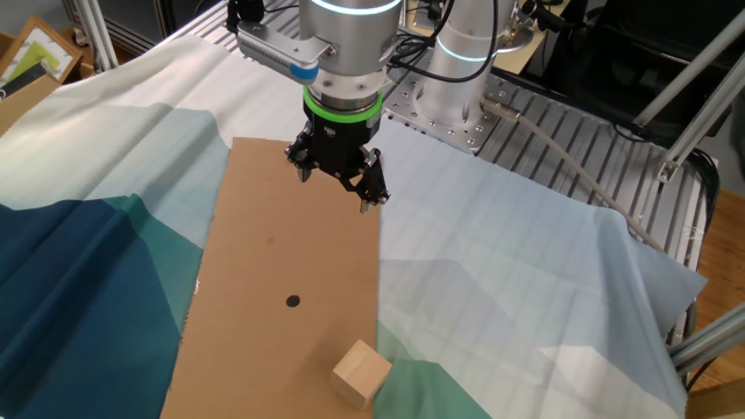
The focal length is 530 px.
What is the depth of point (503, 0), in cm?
92.6
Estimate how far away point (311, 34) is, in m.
0.502
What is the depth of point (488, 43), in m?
0.995
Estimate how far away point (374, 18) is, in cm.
48.1
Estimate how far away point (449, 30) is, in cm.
100.0
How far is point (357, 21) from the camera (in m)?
0.483
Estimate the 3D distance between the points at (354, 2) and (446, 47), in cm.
60.8
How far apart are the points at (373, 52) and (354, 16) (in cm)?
4.2
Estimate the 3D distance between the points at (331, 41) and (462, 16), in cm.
54.6
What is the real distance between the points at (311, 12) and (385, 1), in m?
0.070
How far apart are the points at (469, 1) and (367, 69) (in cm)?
50.8
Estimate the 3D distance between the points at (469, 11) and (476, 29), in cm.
3.7
